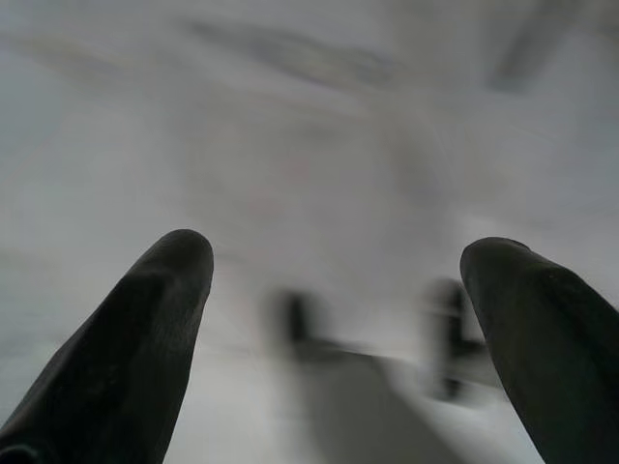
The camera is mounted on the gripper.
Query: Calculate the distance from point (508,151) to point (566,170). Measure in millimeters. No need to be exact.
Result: 109
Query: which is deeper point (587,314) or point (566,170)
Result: point (566,170)
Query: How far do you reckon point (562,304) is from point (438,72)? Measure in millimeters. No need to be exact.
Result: 677
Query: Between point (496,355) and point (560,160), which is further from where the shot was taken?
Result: point (560,160)
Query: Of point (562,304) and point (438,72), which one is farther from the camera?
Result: point (438,72)
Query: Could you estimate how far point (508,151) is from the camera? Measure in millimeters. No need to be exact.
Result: 669
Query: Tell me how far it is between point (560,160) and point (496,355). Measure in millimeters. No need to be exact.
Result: 721
